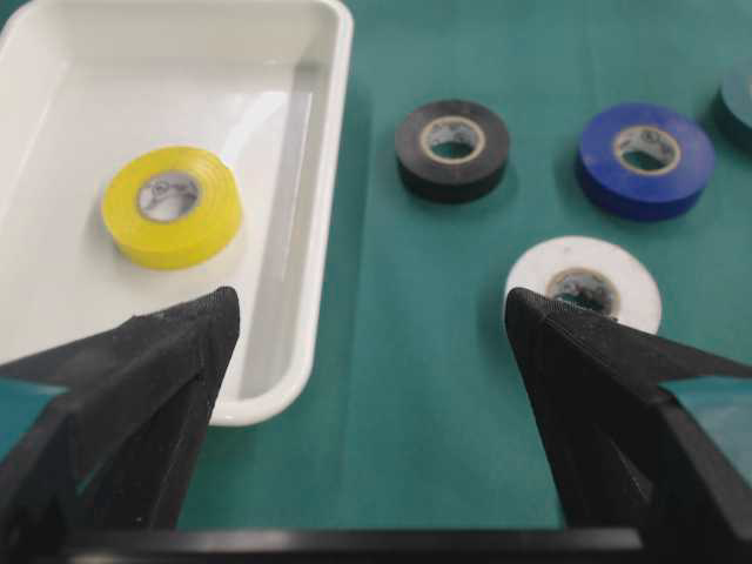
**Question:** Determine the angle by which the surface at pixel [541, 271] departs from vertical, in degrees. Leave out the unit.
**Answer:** 88

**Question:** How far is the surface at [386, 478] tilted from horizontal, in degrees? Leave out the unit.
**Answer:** 0

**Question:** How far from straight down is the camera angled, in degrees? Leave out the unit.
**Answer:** 32

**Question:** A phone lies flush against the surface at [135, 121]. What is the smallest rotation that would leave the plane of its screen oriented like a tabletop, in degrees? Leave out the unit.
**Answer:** 0

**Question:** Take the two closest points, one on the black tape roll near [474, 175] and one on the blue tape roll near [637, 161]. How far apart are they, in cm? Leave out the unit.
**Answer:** 3.9

